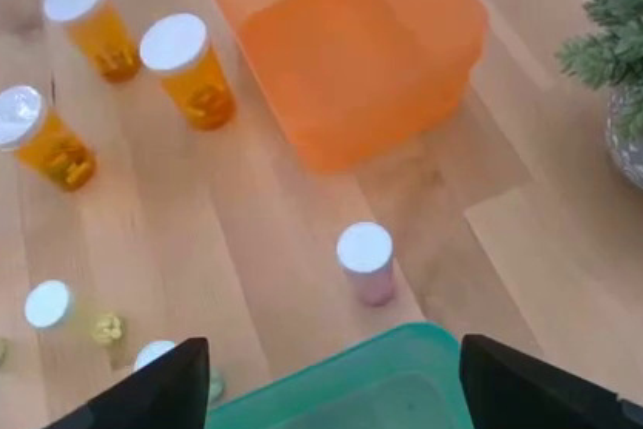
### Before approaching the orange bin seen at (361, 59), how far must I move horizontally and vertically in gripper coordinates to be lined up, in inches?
1.4 in to the right / 2.9 in up

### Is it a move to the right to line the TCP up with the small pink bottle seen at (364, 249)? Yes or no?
yes

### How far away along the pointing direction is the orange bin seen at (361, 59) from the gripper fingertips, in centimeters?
29.5 cm

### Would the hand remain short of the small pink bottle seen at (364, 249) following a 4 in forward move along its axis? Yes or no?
yes

